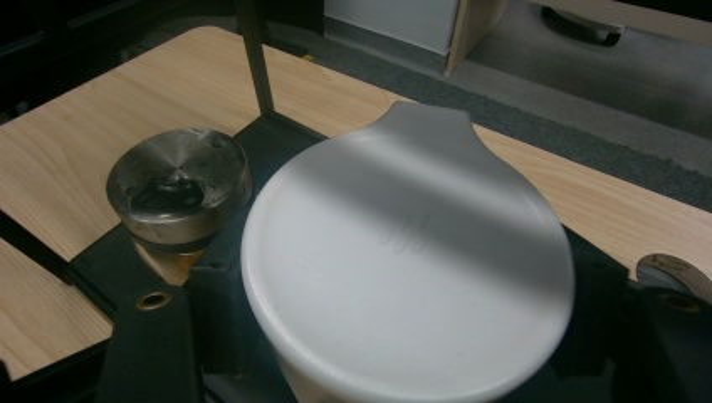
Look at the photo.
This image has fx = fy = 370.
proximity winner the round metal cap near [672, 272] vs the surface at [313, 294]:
The surface at [313, 294].
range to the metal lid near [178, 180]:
14 cm.
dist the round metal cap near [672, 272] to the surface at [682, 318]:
25 cm.
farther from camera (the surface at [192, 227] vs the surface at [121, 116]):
The surface at [121, 116].
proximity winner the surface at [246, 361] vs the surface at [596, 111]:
The surface at [246, 361].
